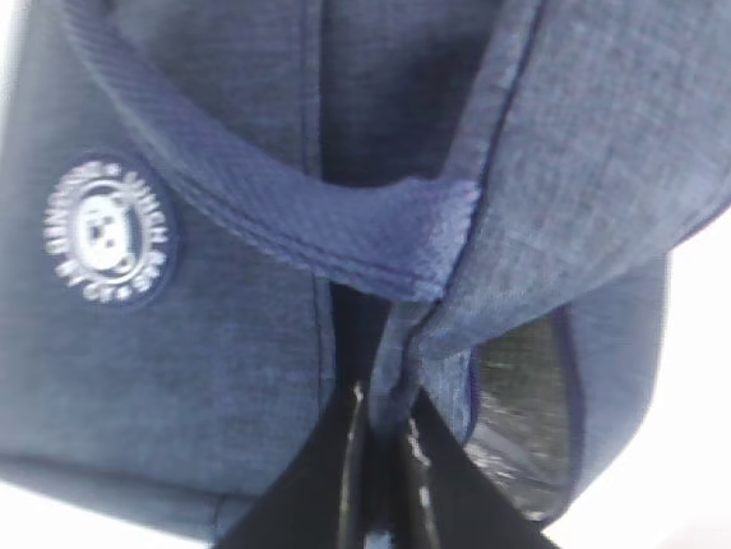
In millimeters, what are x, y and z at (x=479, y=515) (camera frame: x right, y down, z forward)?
(14, 29, 76)

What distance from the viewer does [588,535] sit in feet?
1.32

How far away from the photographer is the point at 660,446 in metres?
0.44

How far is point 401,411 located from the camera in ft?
0.33

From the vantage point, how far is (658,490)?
43.9cm

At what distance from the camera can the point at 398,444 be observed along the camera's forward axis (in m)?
0.10

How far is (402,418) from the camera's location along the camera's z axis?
0.328 feet

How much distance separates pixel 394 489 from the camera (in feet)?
0.29

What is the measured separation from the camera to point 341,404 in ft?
0.35

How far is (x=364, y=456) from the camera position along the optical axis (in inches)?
3.77
